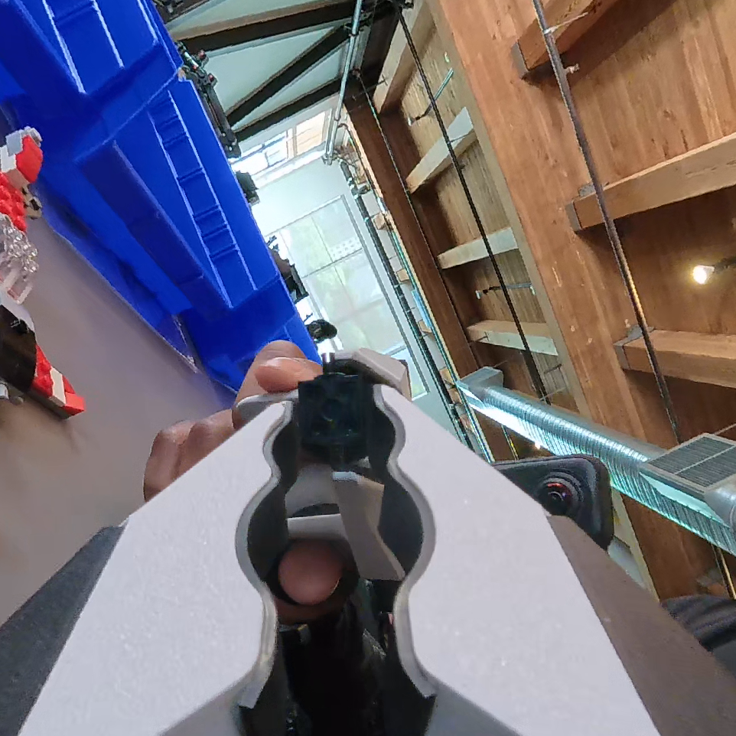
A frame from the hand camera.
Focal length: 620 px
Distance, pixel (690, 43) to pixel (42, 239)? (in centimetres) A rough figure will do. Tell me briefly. Measured point to point, pixel (690, 43) and pixel (42, 239) are 428 cm apart.
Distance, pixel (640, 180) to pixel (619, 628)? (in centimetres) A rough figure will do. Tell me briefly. Measured point to point, pixel (640, 180) and pixel (619, 628) are 459 cm apart.
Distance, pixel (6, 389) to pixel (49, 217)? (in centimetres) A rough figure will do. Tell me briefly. Measured point to point, pixel (6, 389) and pixel (49, 217) are 20 cm apart.
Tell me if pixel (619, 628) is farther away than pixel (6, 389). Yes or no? no
